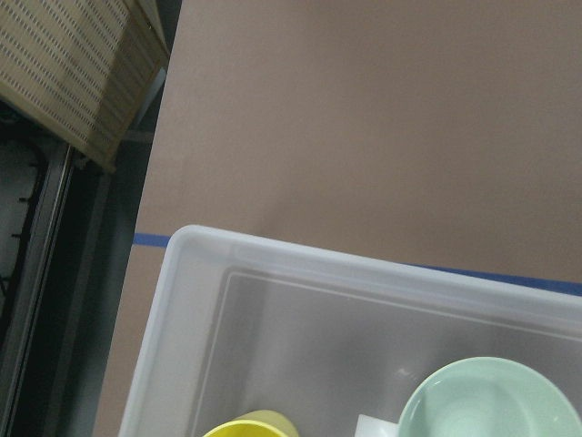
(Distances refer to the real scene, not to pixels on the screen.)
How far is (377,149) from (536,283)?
16.3 cm

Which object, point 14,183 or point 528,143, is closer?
point 528,143

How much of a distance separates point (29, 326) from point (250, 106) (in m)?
0.982

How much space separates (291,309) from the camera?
1.106 feet

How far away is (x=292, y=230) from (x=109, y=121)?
3.053ft

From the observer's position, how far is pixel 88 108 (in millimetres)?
1008

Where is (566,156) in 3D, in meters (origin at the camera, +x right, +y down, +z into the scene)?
(0.227, -0.054, 0.349)

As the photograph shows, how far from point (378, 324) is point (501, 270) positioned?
10.6cm

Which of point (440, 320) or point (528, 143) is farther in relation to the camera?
point (528, 143)

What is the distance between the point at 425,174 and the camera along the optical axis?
1.164 feet

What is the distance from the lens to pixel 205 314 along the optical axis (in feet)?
1.117

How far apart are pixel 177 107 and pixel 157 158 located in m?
0.051

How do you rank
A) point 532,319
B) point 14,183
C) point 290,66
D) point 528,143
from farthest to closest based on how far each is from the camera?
1. point 14,183
2. point 290,66
3. point 528,143
4. point 532,319

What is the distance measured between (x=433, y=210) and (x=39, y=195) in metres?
1.112

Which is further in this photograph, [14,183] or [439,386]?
[14,183]

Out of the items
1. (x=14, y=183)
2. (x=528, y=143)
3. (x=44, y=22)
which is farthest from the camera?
(x=14, y=183)

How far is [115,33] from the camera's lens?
983 mm

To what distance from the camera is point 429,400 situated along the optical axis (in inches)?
12.33

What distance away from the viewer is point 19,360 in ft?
3.365

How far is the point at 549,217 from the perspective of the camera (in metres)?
0.339

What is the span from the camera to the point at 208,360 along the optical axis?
333 millimetres

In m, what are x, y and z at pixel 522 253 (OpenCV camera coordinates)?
(0.182, 0.026, 0.334)

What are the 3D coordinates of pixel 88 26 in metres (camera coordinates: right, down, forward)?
(-0.431, -0.412, 0.895)
